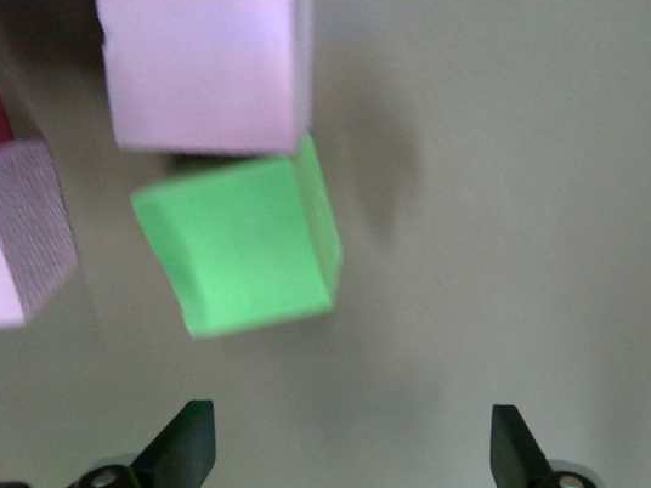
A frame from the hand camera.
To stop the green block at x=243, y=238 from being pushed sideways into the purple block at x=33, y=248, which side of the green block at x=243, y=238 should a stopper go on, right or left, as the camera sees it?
left
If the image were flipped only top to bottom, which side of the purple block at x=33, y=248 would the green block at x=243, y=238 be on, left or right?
right
